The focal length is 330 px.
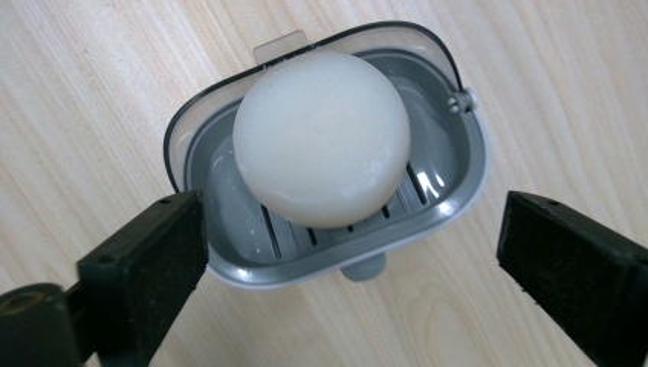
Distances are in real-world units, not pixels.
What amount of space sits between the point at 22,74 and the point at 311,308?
201 mm

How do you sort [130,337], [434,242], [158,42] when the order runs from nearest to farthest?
[130,337], [158,42], [434,242]

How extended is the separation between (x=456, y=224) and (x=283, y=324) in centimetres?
11.8

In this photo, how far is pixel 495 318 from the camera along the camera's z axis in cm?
20.0

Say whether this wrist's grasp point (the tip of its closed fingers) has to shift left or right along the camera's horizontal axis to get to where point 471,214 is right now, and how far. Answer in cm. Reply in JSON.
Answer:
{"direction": "right", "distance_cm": 7.6}

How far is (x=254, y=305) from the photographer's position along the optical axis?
0.644 ft

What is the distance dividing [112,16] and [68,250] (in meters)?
0.13

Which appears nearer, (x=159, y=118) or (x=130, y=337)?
(x=130, y=337)

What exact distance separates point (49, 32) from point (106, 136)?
0.189 ft

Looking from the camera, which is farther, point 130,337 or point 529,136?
point 529,136

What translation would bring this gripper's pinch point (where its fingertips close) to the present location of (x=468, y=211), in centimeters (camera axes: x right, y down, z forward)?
(7.4, 1.0, 7.6)

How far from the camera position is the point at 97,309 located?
0.194 ft

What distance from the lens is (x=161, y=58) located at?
17.2 cm

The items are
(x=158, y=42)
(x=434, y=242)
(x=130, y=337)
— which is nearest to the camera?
(x=130, y=337)

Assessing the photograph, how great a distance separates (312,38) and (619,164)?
0.18 meters

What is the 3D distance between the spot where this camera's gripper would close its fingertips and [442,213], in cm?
3.8

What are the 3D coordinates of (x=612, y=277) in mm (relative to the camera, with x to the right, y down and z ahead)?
(54, 18, 62)

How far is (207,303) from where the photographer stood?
19.6 cm

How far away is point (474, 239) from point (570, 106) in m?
0.09

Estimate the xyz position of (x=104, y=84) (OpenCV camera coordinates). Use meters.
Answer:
(-0.115, -0.052, 0.174)

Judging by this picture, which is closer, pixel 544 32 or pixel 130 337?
pixel 130 337

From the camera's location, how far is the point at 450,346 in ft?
0.67

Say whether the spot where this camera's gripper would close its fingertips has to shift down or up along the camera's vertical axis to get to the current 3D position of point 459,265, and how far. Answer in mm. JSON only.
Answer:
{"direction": "down", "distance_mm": 42}

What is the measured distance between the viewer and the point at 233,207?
0.15m

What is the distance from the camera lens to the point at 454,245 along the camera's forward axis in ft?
0.63

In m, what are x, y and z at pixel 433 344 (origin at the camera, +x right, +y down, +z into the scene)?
(0.067, 0.099, 0.202)

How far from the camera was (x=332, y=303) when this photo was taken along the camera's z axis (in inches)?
7.74
